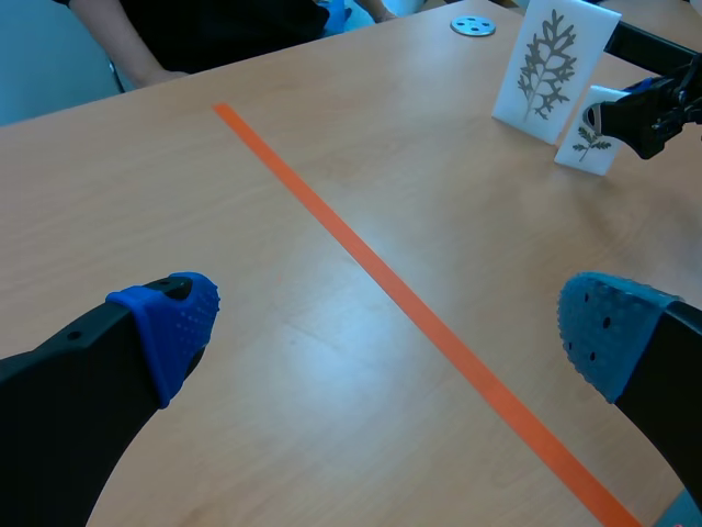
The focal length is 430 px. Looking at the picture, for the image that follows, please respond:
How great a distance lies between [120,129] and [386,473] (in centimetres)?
48.7

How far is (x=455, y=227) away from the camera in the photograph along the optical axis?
430mm

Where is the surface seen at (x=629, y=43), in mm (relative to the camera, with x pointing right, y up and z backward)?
(284, 238, -442)

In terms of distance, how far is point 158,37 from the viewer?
2.701 ft

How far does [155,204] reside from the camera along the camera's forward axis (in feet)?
1.43

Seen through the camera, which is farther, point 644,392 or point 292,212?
point 292,212

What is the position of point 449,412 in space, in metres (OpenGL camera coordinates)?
(0.068, -0.101, -0.311)

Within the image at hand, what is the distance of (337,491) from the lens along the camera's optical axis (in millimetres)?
277

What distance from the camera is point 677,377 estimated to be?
0.254 feet

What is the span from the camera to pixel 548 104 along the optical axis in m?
0.51

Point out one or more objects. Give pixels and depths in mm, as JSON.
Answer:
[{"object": "small leaf card", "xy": [586, 132], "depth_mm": 467}]

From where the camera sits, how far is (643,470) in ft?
0.95

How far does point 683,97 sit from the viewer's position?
0.36m

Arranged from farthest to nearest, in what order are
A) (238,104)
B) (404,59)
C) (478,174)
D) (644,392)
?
1. (404,59)
2. (238,104)
3. (478,174)
4. (644,392)

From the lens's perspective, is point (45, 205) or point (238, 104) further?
point (238, 104)

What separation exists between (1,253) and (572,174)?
23.18 inches

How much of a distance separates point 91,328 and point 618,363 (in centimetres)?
10.3

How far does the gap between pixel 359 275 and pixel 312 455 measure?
0.521 ft
